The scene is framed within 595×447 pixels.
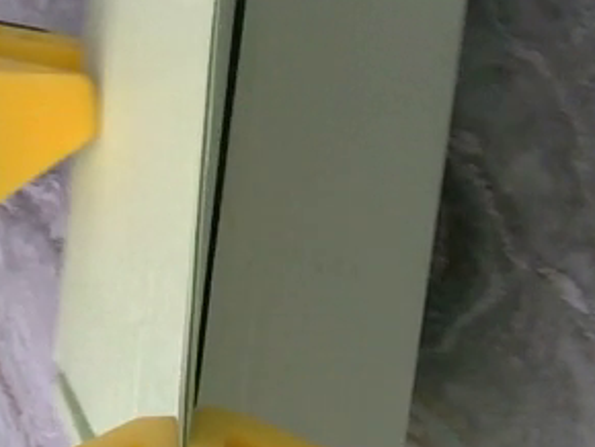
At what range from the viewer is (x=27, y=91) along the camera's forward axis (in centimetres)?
17.1

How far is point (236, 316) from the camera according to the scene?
10.5cm

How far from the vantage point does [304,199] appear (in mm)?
108

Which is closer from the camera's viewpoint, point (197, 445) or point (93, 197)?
point (197, 445)

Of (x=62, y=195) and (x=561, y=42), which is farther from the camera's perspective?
(x=62, y=195)

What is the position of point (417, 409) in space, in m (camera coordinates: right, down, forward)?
(0.024, 0.037, 0.172)

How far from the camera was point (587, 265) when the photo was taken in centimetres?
14.4

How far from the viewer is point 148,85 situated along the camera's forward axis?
0.449ft

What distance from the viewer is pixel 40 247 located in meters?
0.316

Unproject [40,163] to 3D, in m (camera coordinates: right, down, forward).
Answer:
(-0.059, -0.014, 0.177)

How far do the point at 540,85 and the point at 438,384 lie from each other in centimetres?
6.2

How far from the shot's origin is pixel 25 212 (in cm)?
32.8

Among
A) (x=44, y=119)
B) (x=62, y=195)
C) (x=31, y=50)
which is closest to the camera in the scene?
(x=44, y=119)

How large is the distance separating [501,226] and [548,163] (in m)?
0.015

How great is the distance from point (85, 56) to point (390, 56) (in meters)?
0.113

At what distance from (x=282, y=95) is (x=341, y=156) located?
0.012m

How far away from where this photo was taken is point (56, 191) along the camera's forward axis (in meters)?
0.305

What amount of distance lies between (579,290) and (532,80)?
0.038 metres

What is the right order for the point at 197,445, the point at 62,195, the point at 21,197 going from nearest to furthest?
1. the point at 197,445
2. the point at 62,195
3. the point at 21,197

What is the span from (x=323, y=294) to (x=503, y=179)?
5.8cm

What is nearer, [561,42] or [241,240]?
[241,240]

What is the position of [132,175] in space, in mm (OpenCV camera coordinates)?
(-30, -9, 146)

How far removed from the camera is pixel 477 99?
0.160 meters
